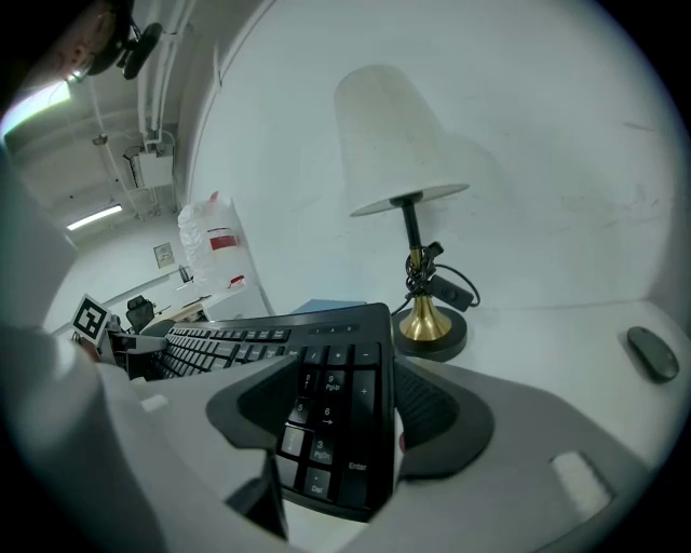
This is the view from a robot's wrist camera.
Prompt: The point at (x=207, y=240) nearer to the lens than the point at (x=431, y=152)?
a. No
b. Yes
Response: a. No

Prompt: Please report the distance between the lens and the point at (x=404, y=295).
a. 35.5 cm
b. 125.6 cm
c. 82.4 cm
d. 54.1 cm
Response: a. 35.5 cm

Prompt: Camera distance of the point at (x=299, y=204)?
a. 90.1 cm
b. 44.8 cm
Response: b. 44.8 cm

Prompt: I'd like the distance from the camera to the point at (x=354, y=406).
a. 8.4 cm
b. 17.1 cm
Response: a. 8.4 cm

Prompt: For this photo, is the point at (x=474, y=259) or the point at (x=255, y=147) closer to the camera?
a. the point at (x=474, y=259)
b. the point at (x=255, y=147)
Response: a. the point at (x=474, y=259)

